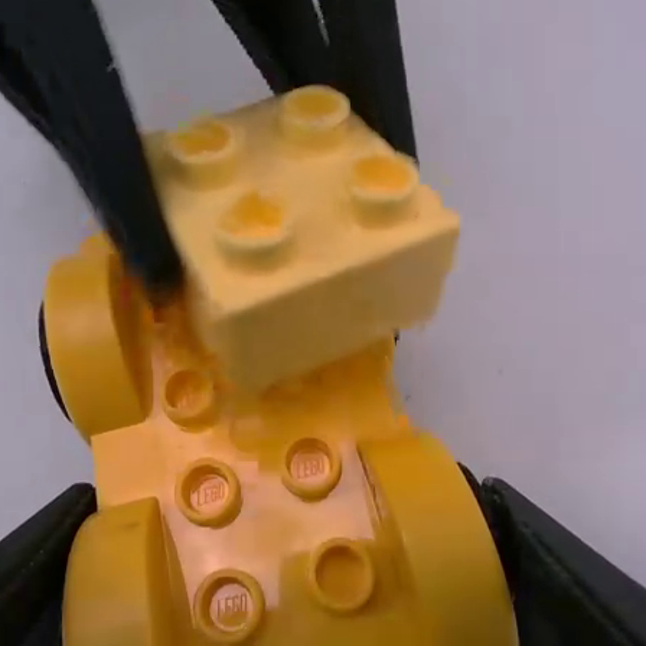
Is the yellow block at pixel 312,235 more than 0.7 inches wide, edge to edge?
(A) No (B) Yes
(B) Yes

